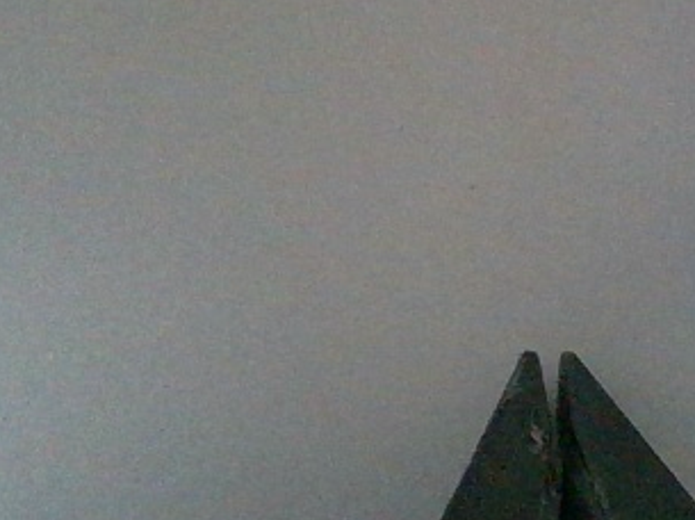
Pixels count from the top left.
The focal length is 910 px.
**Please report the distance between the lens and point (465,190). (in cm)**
12.4

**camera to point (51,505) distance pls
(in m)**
0.120

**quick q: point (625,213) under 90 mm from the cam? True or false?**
False.

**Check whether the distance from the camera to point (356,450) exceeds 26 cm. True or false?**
False.

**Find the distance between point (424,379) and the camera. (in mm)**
119

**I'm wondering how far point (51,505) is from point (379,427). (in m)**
0.042

